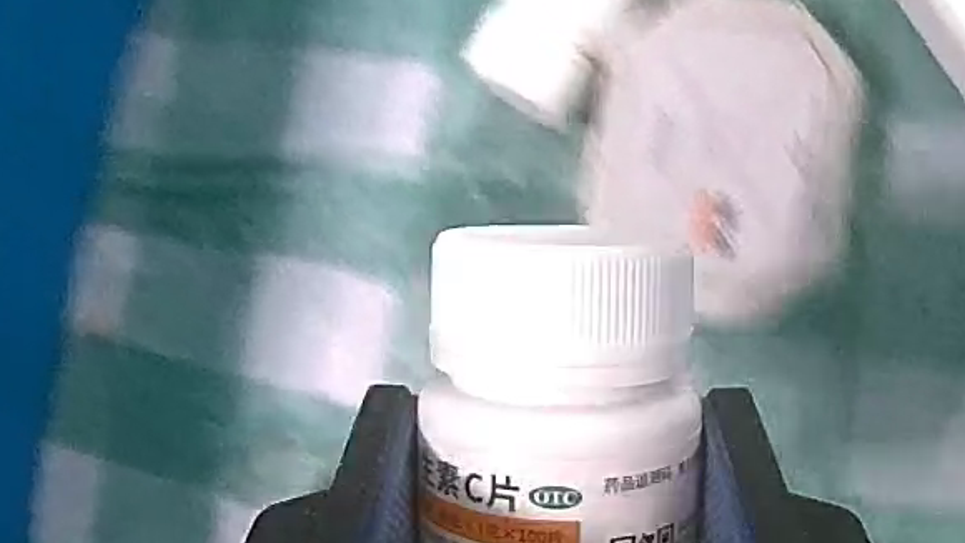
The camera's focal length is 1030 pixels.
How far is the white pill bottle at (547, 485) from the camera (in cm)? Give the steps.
Real size ≈ 3.0 cm
Opposite edges: (420, 484), (698, 488)
Size in the image = √((698 - 420)² + (488 - 484)²) = 278 px
Depth = focal length × real size / size in the image = 1030 × 3.0 / 278 = 11.1 cm
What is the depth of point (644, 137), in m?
0.208
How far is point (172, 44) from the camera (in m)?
0.252
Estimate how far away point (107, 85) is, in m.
0.245
